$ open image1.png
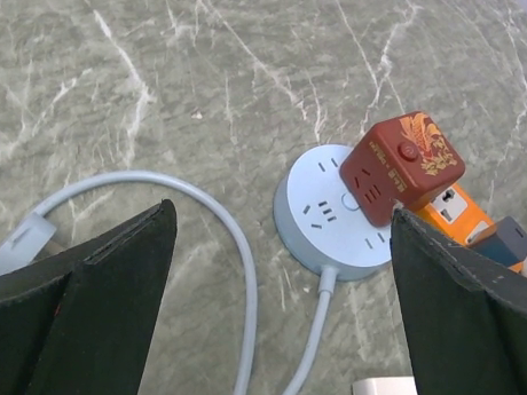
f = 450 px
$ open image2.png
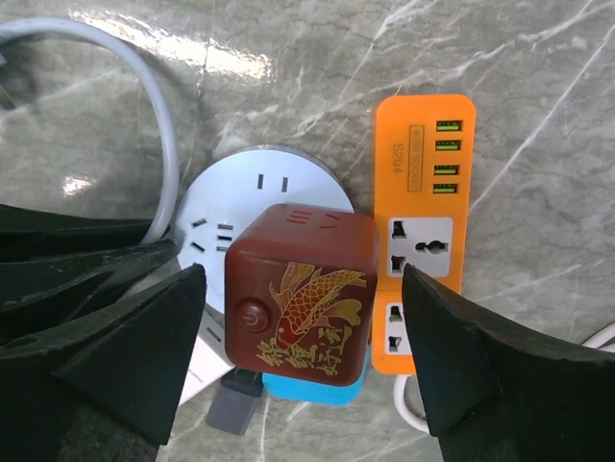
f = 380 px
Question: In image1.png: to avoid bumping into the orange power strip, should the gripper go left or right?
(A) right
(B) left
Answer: (B)

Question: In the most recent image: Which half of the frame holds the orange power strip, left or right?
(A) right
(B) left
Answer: (A)

